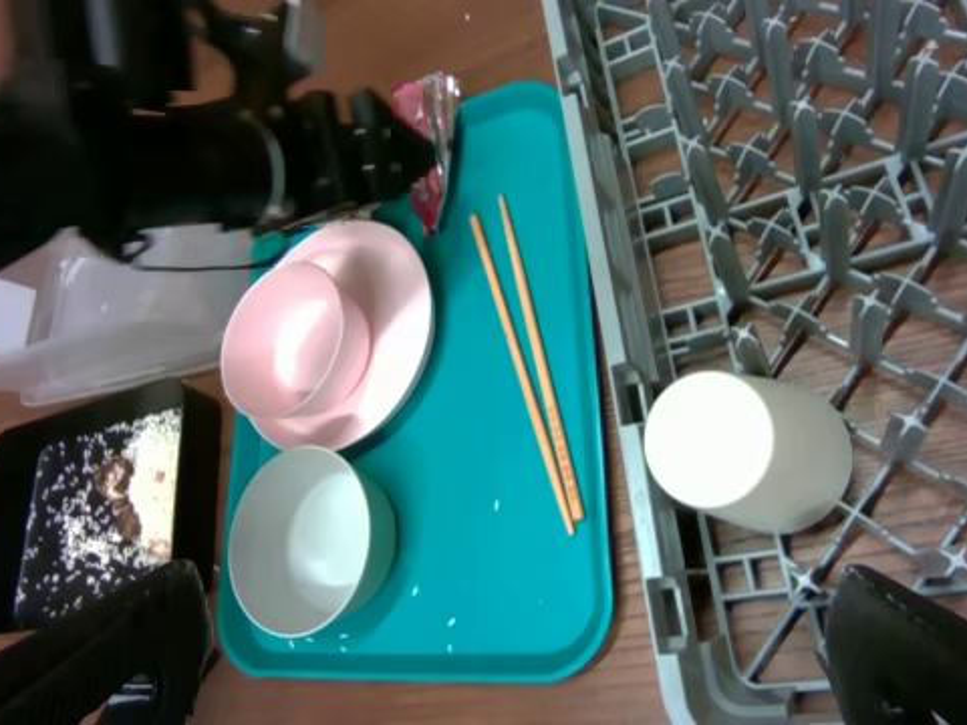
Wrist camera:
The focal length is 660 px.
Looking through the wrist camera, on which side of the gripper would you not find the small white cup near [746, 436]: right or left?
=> left
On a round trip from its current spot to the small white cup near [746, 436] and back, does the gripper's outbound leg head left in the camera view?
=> no
